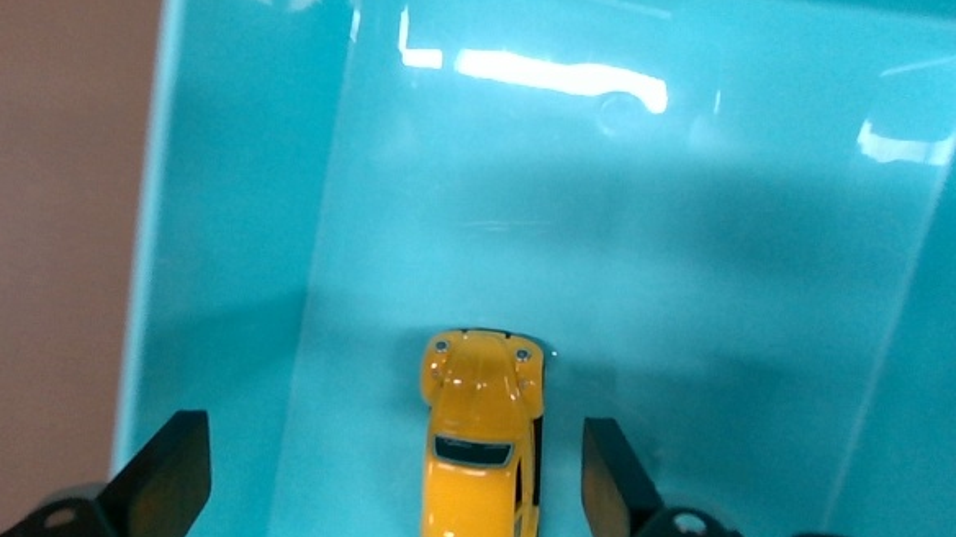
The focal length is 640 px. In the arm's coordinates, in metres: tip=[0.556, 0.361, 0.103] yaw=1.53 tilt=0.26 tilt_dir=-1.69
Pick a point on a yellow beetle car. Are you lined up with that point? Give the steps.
Yellow beetle car: pixel (482, 374)
Going straight down, the gripper lands at: (465, 361)
Gap right in the image ≈ 0.007 m
Gap up in the image ≈ -0.005 m
Image right, in the arm's axes = (cos(yaw), sin(yaw)) = (cos(1.53), sin(1.53)) = (0.041, 0.999)
Image up, in the arm's axes = (-sin(yaw), cos(yaw)) = (-0.999, 0.041)
Move = gap right × image right + gap up × image up = 0.007 × (0.041, 0.999) + (-0.005) × (-0.999, 0.041) = (0.005, 0.007) m
Target = tip + move = (0.556, 0.361) + (0.005, 0.007) = (0.561, 0.368) m
Distance to move = √(0.005² + 0.007²) = 0.009 m
Lined up (within 0.02 m)? 0.009 < 0.02, so yes
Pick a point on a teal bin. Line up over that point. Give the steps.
Teal bin: pixel (583, 82)
Going straight down, the gripper lands at: (465, 361)
Gap right in the image ≈ 0.044 m
Gap up in the image ≈ 0.106 m
Image right, in the arm's axes = (cos(yaw), sin(yaw)) = (cos(1.53), sin(1.53)) = (0.041, 0.999)
Image up, in the arm's axes = (-sin(yaw), cos(yaw)) = (-0.999, 0.041)
Move = gap right × image right + gap up × image up = 0.044 × (0.041, 0.999) + 0.106 × (-0.999, 0.041) = (-0.104, 0.048) m
Target = tip + move = (0.556, 0.361) + (-0.104, 0.048) = (0.452, 0.409) m
Distance to move = √((-0.104)² + 0.048²) = 0.115 m
Lined up before moving (within 0.02 m)? 0.115 ≥ 0.02, so no
